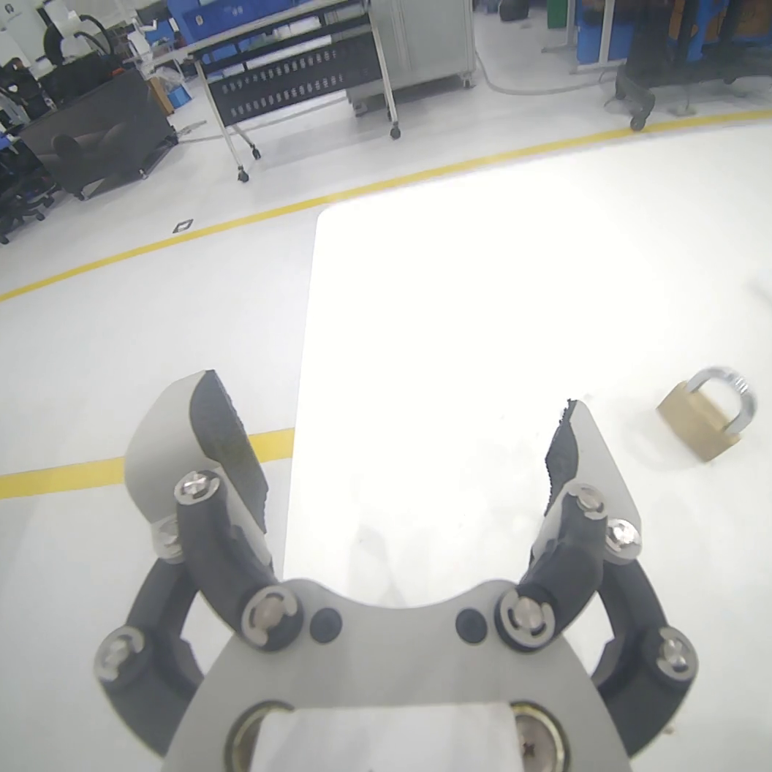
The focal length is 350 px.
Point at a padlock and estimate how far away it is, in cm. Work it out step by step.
Position in the image: (707, 421)
Edges: (687, 380), (739, 440)
Size in the image = √((739 − 687)² + (440 − 380)²) = 79 px
True size ≈ 4.1 cm
Distance = focal length × true size ÷ size in the image = 350 × 4.1 ÷ 79 = 18.2 cm
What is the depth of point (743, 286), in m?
0.273
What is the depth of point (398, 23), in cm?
206.6
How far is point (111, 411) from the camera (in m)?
1.278
